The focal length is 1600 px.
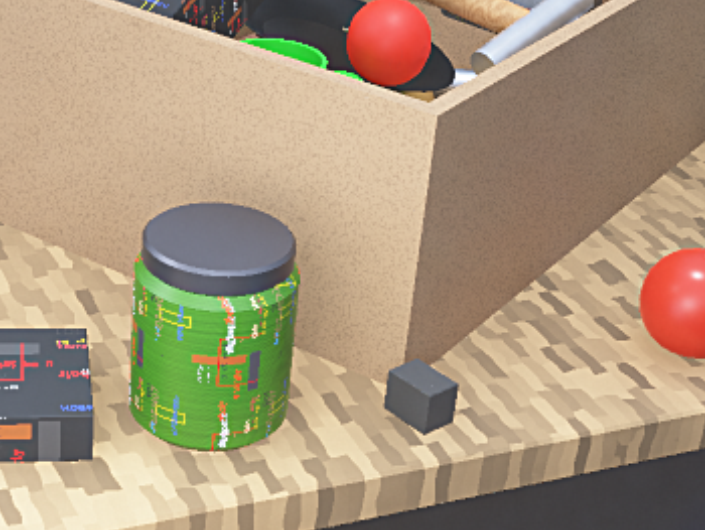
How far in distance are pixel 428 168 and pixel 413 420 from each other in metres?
0.14

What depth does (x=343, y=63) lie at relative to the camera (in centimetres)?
123.3

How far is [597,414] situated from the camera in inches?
35.91

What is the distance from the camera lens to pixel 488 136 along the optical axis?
0.90 metres

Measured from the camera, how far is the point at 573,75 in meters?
0.98

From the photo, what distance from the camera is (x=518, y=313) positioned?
100.6 cm

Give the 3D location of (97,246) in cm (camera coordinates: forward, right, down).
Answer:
(100.2, -16.0, -1.1)

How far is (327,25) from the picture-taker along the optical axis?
1297mm

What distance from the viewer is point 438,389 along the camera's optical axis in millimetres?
869

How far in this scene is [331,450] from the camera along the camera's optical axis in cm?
85.4

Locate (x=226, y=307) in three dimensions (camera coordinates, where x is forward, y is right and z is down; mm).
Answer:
(795, -63, 21)

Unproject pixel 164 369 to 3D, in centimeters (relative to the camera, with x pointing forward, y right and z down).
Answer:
(81.7, -9.6, 5.4)

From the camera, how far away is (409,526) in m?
2.25
